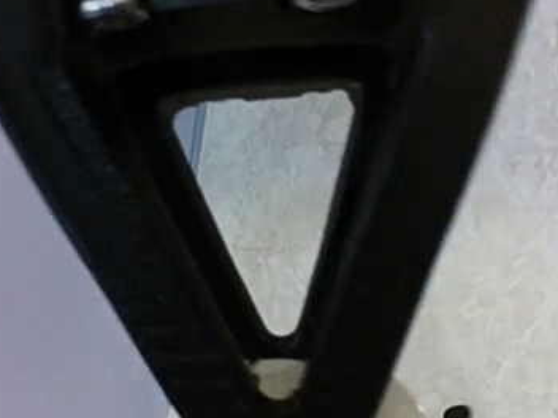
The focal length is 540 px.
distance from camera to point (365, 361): 2.5 inches
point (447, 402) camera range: 14.2 inches
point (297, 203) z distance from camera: 20.0 inches
